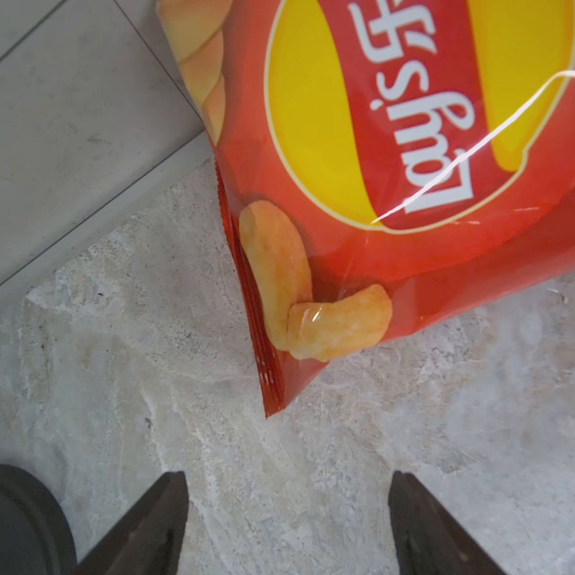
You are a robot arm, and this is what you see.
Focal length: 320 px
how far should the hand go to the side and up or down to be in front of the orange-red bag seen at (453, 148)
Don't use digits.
Right: forty-seven millimetres, up: eighty-three millimetres.
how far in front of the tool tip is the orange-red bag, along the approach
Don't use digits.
Forty millimetres.
